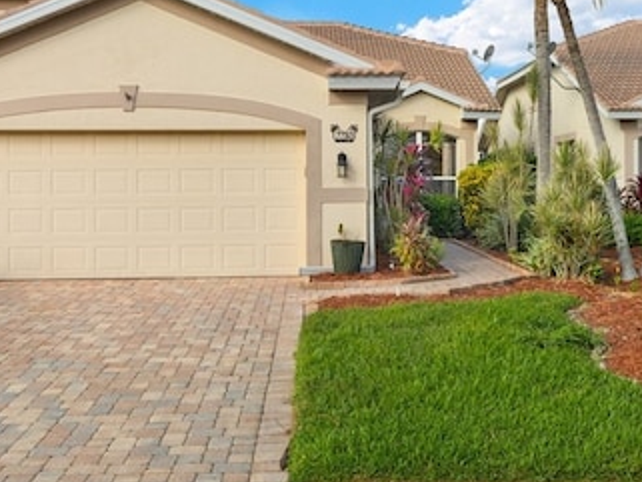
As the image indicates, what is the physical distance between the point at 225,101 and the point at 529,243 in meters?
5.62

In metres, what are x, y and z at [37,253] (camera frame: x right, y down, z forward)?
(-4.55, 0.17, 11.40)

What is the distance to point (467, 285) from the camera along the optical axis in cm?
1018

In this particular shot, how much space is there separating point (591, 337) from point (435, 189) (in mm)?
13592

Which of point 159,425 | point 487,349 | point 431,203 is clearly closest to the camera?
point 159,425

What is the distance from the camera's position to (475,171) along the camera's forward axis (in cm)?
1777

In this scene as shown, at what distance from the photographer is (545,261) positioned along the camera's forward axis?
10.4 metres

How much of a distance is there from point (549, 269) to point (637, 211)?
5.27 m

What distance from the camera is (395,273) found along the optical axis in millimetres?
11089

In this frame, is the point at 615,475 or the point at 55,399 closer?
the point at 615,475

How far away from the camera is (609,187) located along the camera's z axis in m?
9.86

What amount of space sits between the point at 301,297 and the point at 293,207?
2.15 meters

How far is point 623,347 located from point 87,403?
15.5 feet

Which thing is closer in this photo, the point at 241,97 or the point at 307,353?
the point at 307,353

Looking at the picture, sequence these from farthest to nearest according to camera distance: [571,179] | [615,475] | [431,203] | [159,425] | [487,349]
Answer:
[431,203], [571,179], [487,349], [159,425], [615,475]

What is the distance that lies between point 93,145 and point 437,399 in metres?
8.19

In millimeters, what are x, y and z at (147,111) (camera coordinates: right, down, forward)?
(-2775, -2101, 11083)

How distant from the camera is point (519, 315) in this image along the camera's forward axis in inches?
283

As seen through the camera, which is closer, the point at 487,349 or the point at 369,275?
the point at 487,349

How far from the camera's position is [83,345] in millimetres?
7411

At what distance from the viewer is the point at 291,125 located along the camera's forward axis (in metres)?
11.1

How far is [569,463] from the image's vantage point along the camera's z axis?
411cm

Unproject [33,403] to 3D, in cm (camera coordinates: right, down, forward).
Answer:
(-226, 127, 568)
